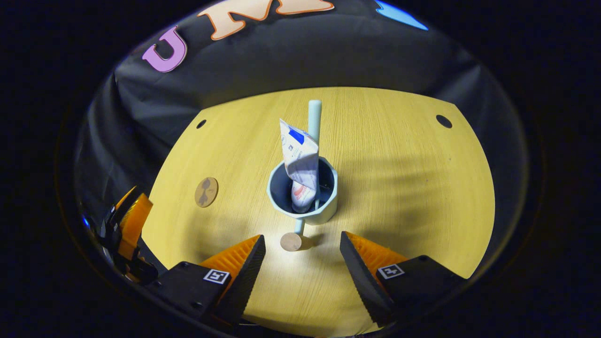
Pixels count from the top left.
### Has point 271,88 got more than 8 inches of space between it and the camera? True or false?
true

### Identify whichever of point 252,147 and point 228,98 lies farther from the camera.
I'd go with point 228,98.

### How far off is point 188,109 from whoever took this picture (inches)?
About 19.3 inches.

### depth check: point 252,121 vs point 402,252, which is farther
My answer is point 252,121.

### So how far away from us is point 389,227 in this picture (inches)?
Roughly 7.6 inches.

